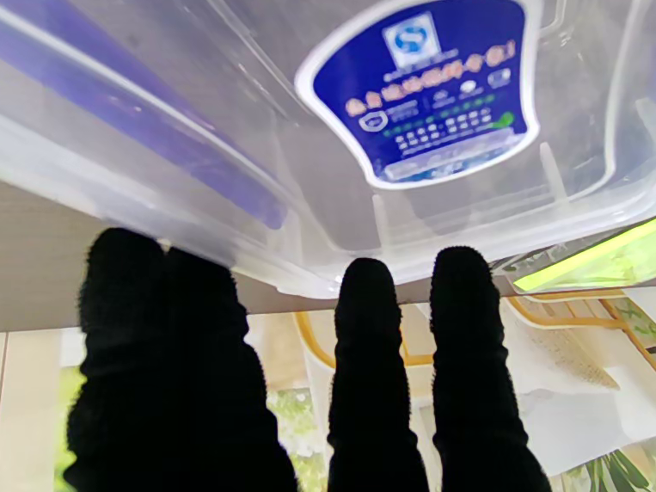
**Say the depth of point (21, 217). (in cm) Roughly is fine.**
23

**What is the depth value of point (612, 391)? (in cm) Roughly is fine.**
56

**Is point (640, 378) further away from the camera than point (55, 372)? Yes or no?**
Yes.

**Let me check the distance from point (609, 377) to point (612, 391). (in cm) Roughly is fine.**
2

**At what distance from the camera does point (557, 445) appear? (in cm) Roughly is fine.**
50

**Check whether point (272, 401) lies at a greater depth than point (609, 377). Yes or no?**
No.

